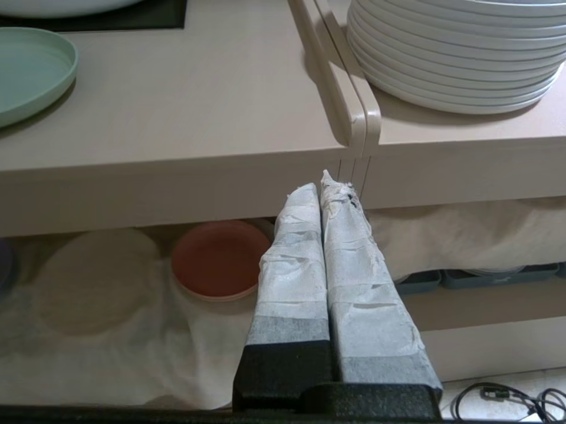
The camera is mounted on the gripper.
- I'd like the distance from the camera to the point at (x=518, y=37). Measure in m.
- About 0.289 meters
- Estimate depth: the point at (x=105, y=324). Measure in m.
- About 0.662 meters
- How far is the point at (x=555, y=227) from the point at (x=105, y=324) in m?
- About 0.780 meters
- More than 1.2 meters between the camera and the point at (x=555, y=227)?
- No
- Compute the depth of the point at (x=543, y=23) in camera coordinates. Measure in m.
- About 0.284 meters
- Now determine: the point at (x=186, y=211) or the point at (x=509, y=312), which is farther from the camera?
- The point at (x=509, y=312)
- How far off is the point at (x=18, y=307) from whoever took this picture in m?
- About 0.683 meters
